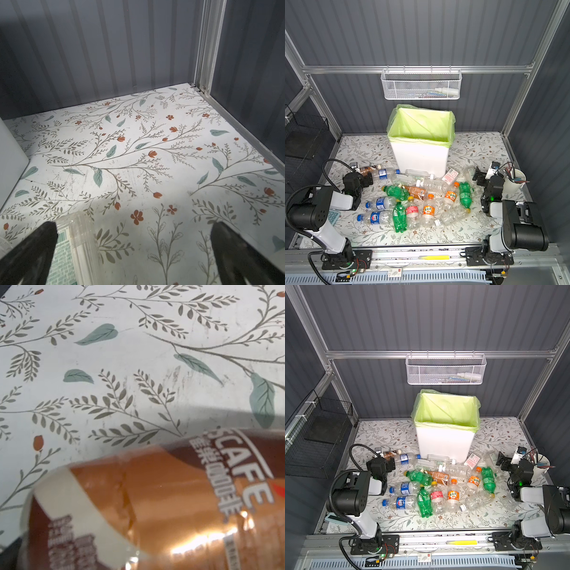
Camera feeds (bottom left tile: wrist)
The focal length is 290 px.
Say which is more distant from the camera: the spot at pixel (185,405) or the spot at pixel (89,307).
the spot at pixel (89,307)
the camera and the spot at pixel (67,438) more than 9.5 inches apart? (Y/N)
N
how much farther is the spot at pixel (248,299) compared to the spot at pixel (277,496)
5.2 inches
